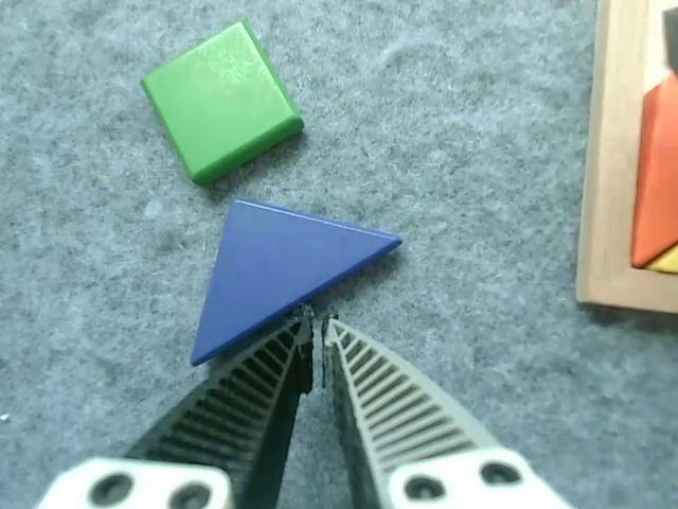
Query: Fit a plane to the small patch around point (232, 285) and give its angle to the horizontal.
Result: 1 deg
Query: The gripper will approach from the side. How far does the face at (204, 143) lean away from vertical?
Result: 89 deg
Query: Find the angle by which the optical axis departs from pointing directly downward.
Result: 8 deg
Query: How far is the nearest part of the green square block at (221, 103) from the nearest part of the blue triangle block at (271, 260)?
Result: 0.4 in
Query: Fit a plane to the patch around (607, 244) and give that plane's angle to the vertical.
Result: 89 deg
